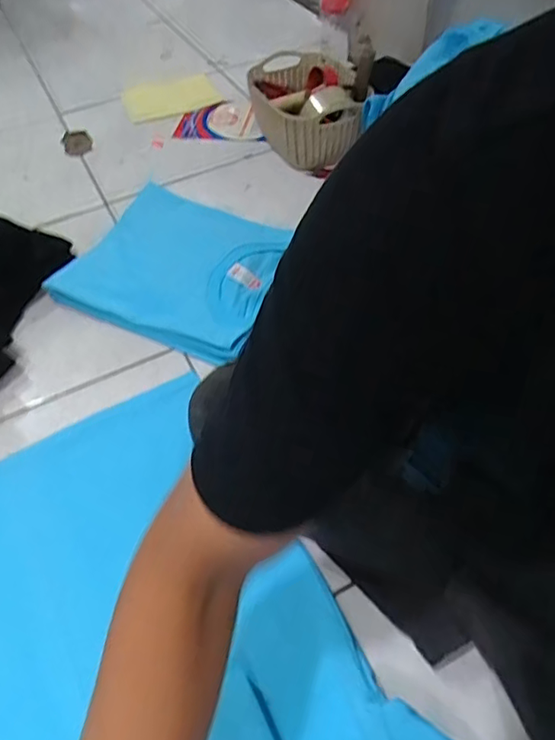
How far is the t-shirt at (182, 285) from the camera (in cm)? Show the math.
Edge pixels: (54, 274), (240, 350)
True size: about 31.7 cm
Size in the image = sqrt((240 - 54)^2 + (350 - 274)^2) = 201 px
Focal length: about 540 px
Distance from the camera = focal length * true size / size in the image = 540 * 31.7 / 201 = 85.2 cm
